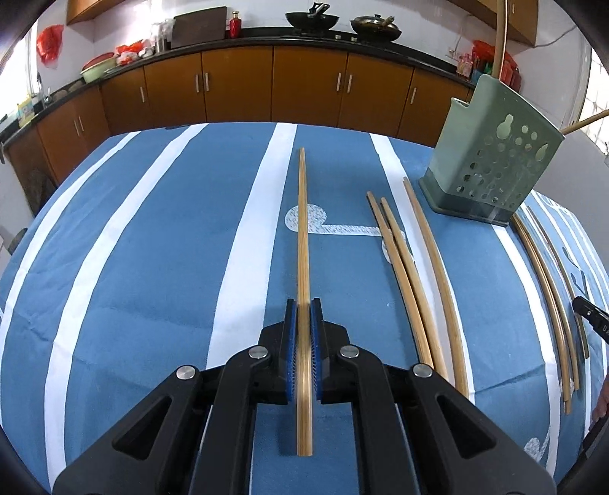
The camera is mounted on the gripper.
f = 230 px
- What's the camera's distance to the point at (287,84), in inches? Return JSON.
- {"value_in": 40.0}
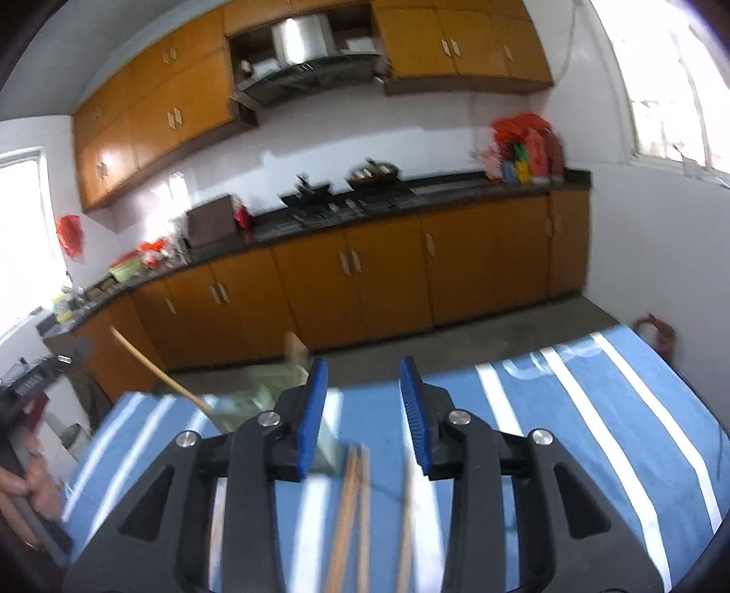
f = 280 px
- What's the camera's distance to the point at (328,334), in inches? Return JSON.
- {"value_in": 61.9}
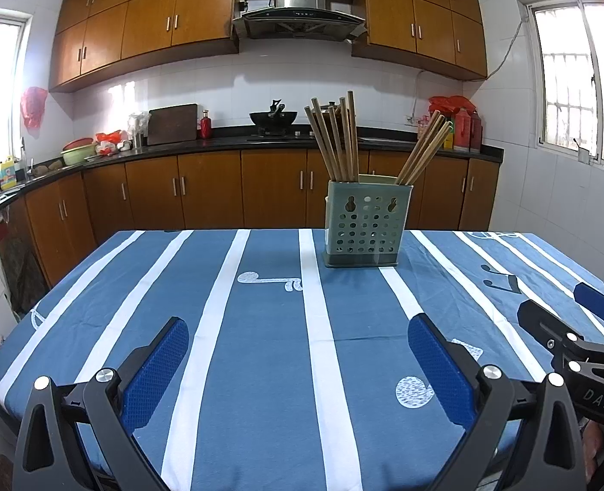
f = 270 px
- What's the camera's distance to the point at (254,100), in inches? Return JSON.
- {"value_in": 69.7}
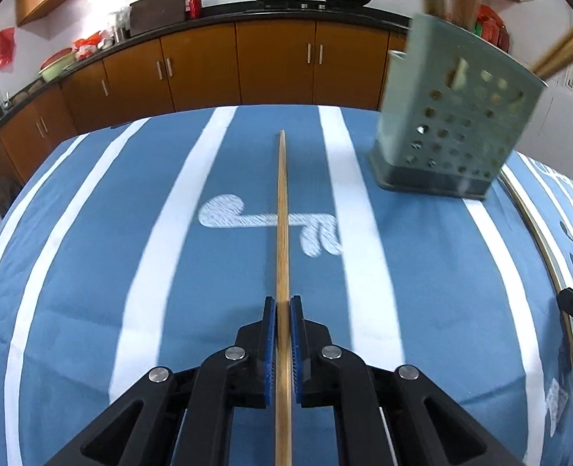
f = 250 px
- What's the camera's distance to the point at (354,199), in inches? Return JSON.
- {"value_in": 7.2}
